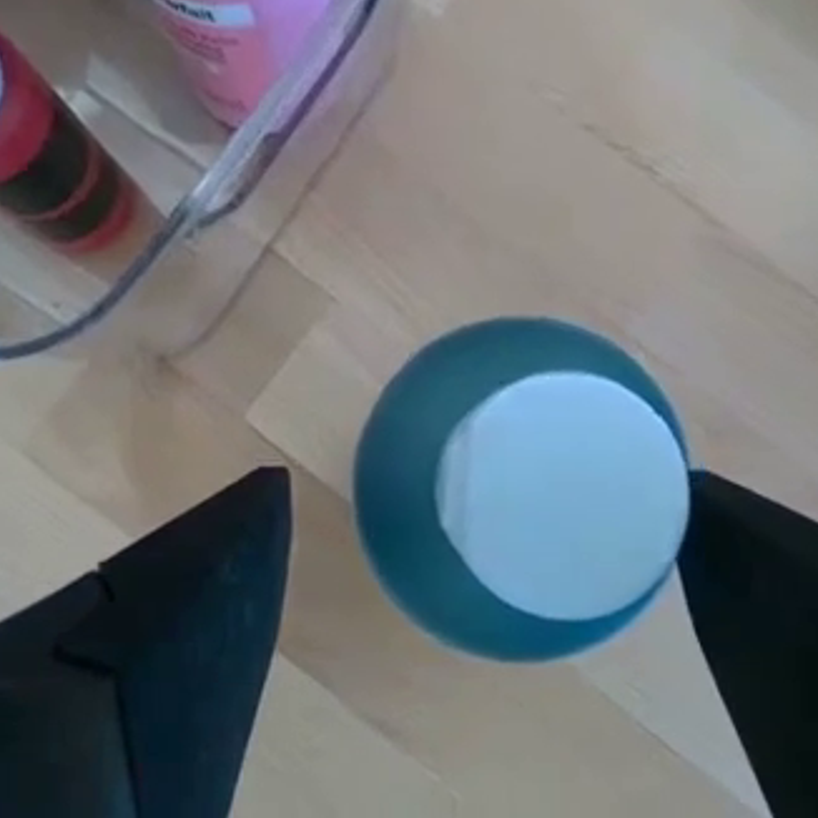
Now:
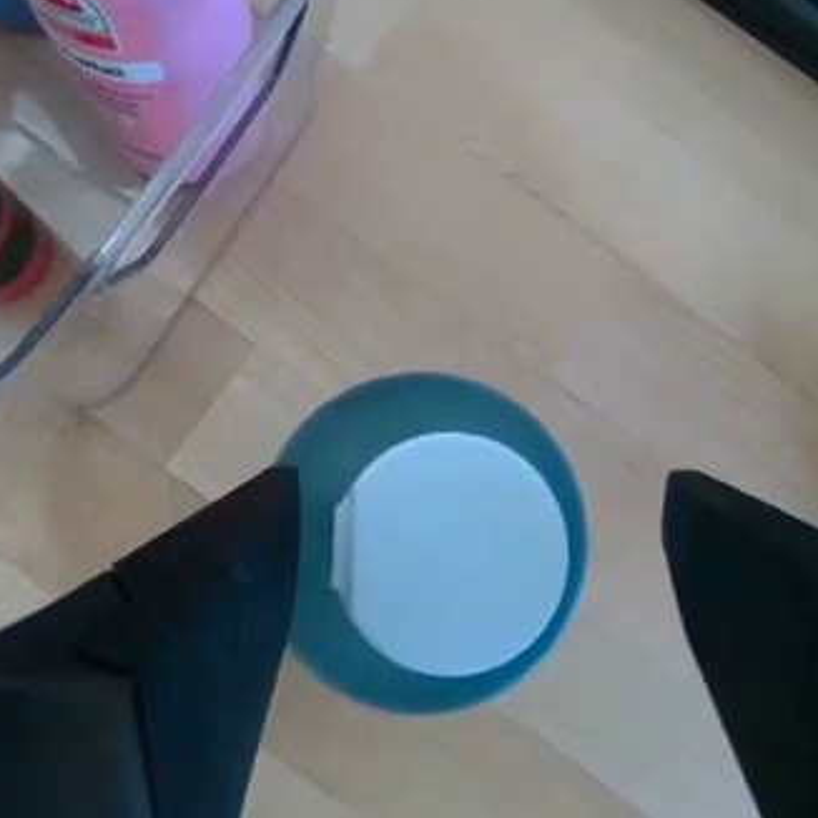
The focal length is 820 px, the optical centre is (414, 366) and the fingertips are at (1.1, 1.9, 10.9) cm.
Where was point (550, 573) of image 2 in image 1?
[665, 520]
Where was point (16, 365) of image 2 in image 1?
[109, 308]
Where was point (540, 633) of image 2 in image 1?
[649, 587]
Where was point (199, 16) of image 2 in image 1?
out of view
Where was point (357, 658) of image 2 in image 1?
[465, 597]
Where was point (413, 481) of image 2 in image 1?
[530, 422]
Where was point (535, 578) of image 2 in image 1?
[649, 522]
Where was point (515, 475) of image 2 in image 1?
[632, 416]
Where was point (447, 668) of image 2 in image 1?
[555, 612]
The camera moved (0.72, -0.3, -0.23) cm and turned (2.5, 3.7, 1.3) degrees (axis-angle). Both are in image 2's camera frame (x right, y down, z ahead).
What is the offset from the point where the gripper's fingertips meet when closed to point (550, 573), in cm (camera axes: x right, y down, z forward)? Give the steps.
Match in image 1: (665, 520)
Lens distortion: small
Corrected for the turn = (665, 520) rotated by (-2.5, -3.7, -1.3) degrees = (614, 549)
Shift in x = 614 - 550 = 64 px
Pixels from centre = 614 - 414 = 200 px
Depth = (focal length × move right - pixels from centre × move ahead) / shift = (820 × 0.72 - 200 × (-0.23)) / 64 = (590.4 - (-46)) / 64 = 636.4 / 64 = 9.9 cm
Right of the camera = (x - centre x) × depth / focal length = (550 - 414) × 9.9 / 820 = 1.6 cm
Down from the camera = (y - centre y) × depth / focal length = (573 - 366) × 9.9 / 820 = 2.5 cm
From the fingertips = (right, down, depth) - fingertips = (1.6, 2.5, 9.9) - (1.1, 1.9, 10.9) = (0.5, 0.6, -1.0) cm
Is that point where the fingertips would close? yes
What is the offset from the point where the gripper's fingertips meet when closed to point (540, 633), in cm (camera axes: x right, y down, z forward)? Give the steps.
Match in image 1: (649, 587)
Lens distortion: small
Corrected for the turn = (649, 587) rotated by (-2.5, -3.7, -1.3) degrees = (601, 617)
Shift in x = 601 - 540 = 61 px
Pixels from centre = 601 - 414 = 187 px
Depth = (focal length × move right - pixels from centre × move ahead) / shift = (820 × 0.72 - 187 × (-0.23)) / 61 = (590.4 - (-43.01)) / 61 = 633.41 / 61 = 10.4 cm
Right of the camera = (x - centre x) × depth / focal length = (540 - 414) × 10.4 / 820 = 1.6 cm
Down from the camera = (y - centre y) × depth / focal length = (633 - 366) × 10.4 / 820 = 3.4 cm
From the fingertips = (right, down, depth) - fingertips = (1.6, 3.4, 10.4) - (1.1, 1.9, 10.9) = (0.5, 1.5, -0.5) cm
Is that point where the fingertips would close? maybe
